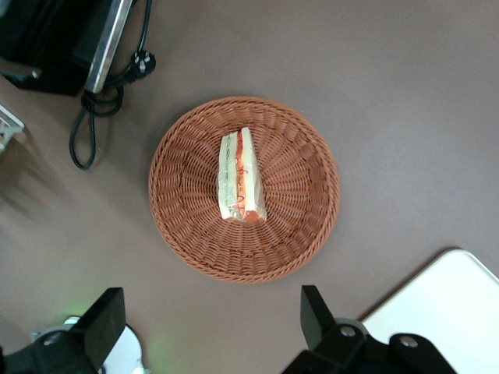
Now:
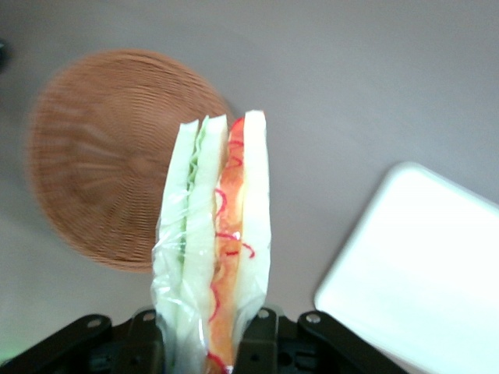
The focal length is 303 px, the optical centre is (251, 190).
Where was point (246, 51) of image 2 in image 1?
[359, 121]
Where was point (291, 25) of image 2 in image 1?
[404, 111]
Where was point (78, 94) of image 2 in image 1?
[210, 121]
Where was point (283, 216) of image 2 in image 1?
[345, 262]
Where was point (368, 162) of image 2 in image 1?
[430, 238]
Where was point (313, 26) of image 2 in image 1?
[422, 117]
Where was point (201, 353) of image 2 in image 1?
out of view
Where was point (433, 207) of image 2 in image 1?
[471, 289]
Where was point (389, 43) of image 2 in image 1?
[480, 149]
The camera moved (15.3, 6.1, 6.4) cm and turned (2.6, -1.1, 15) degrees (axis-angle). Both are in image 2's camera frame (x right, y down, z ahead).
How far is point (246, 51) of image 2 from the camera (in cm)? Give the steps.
Match in image 1: (359, 121)
Lens distortion: small
Without the rotation = (359, 121) rotated by (-2.6, 1.1, -15) degrees = (345, 109)
Disparity in x = 345 - 246 = 99 px
Pixels from centre = 345 - 251 = 94 px
Depth = (focal length * move right - pixels from centre * move ahead) / disparity = (303 * 15.3 - 94 * 6.4) / 99 = (4635.9 - 601.6) / 99 = 4034.3 / 99 = 40.8 cm
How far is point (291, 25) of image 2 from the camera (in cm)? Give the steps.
Match in image 1: (404, 111)
Lens distortion: small
Without the rotation = (404, 111) rotated by (-2.6, 1.1, -15) degrees = (385, 87)
Disparity in x = 385 - 291 = 94 px
Pixels from centre = 385 - 251 = 134 px
Depth = (focal length * move right - pixels from centre * move ahead) / disparity = (303 * 15.3 - 134 * 6.4) / 94 = (4635.9 - 857.6) / 94 = 3778.3 / 94 = 40.2 cm
